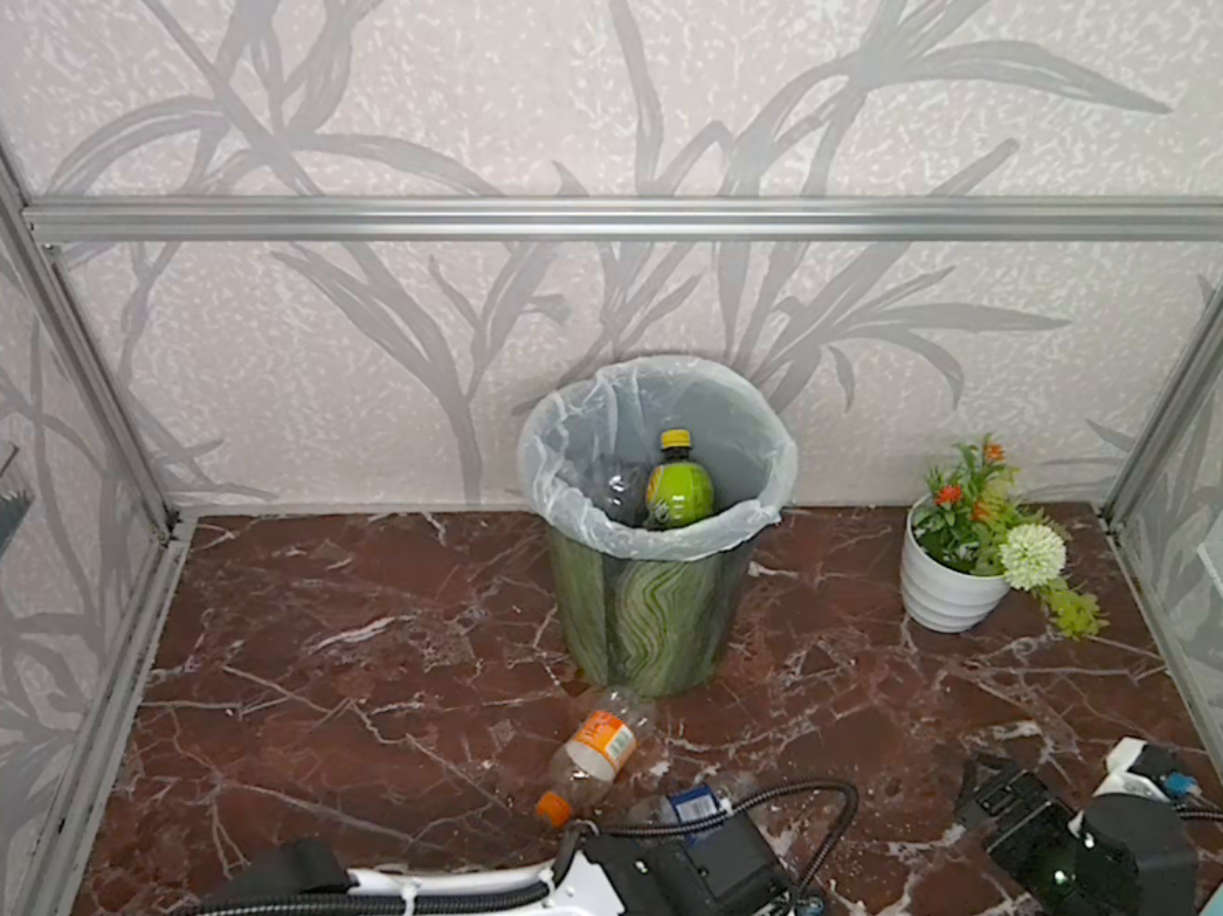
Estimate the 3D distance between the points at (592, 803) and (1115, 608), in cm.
64.9
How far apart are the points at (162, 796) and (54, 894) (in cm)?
12.6
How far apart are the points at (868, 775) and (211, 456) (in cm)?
83.7
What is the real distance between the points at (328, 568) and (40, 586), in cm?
29.7
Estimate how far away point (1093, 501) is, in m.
1.25
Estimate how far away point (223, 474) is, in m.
1.23
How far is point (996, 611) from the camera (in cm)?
109.4
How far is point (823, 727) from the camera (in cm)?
104.1
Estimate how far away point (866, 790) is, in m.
0.99
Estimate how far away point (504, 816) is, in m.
0.97
